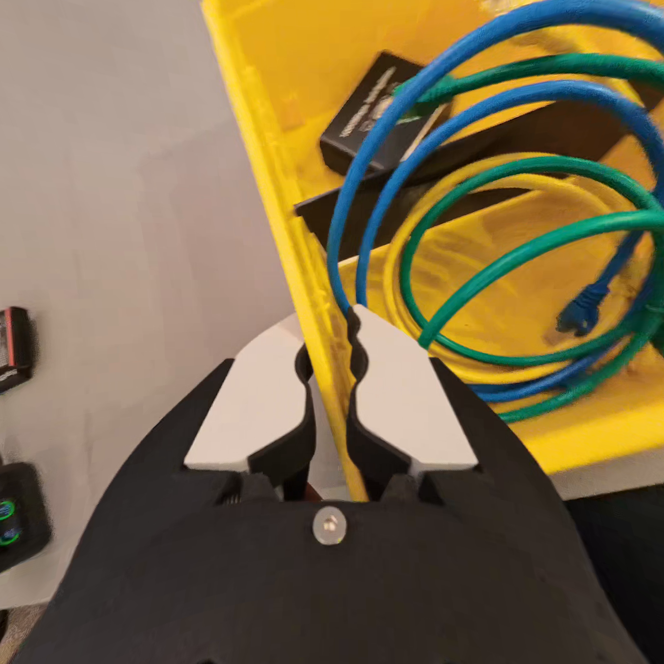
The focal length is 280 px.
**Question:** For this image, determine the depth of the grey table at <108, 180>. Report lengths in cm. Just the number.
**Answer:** 26.8

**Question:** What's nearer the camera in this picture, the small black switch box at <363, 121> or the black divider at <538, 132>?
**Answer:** black divider

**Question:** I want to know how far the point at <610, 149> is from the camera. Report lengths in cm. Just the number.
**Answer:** 15.0

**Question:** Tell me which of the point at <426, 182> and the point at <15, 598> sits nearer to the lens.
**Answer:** point at <426, 182>

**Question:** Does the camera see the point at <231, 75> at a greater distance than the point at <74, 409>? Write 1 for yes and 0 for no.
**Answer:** 0

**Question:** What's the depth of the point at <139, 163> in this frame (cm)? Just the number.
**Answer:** 26.4

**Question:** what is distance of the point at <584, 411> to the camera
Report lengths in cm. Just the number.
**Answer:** 13.8

